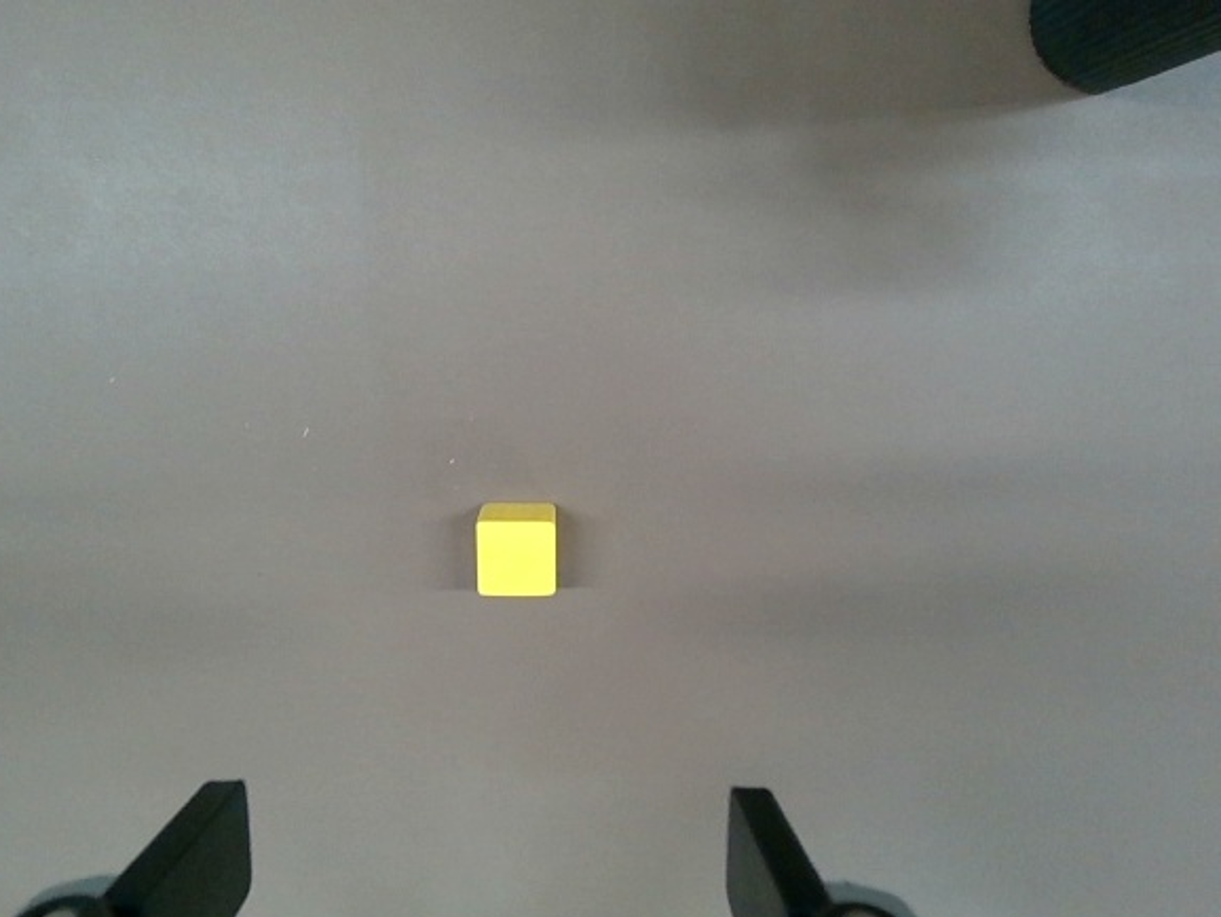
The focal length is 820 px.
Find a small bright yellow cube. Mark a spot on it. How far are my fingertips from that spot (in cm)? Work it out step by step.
Where the fingertips would meet: pixel (496, 808), depth: about 16.4 cm
Small bright yellow cube: pixel (514, 533), depth: about 50.9 cm
Forward = object depth - fingertip depth = 50.9 - 16.4 = 34.5 cm
Right of the fingertips: about -1.1 cm
Down from the fingertips: about -4.5 cm
Total distance = sqrt(forward^2 + right^2 + down^2) = sqrt(34.5^2 + (-1.1)^2 + (-4.5)^2) = 34.8 cm
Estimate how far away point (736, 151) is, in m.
0.499
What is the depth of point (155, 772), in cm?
61.0
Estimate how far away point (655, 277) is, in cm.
51.8
